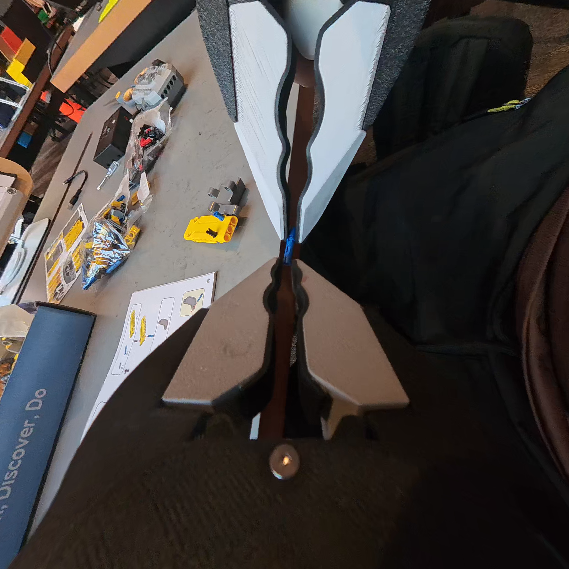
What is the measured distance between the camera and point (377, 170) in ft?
0.992

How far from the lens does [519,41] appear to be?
1.462ft

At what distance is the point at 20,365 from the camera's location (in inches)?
9.83

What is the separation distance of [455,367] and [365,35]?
21.7 cm

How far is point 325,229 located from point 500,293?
203 mm

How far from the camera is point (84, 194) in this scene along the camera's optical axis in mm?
496

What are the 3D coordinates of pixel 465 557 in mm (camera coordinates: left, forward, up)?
(-28, 39, -42)

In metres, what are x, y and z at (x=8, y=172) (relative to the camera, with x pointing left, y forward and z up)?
(0.532, 0.498, 0.218)

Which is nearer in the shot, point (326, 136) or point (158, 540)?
point (158, 540)

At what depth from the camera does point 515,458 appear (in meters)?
0.156

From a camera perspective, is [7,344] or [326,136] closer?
[326,136]

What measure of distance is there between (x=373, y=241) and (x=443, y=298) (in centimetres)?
9.8

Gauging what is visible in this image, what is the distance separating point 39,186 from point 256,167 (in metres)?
5.382

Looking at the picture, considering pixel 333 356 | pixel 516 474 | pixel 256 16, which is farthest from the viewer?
pixel 516 474

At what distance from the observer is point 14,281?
21.07 inches

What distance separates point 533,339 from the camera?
6.16 inches

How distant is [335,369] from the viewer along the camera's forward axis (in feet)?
0.237

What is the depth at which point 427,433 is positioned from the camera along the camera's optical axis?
0.188ft

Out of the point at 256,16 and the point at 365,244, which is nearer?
the point at 256,16

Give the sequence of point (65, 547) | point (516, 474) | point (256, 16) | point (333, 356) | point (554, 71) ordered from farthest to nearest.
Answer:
point (554, 71)
point (516, 474)
point (256, 16)
point (333, 356)
point (65, 547)

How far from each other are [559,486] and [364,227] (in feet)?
0.803

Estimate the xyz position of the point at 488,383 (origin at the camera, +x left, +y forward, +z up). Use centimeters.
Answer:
(-14.8, 18.0, -7.1)

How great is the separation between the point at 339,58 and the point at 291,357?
16.5 centimetres
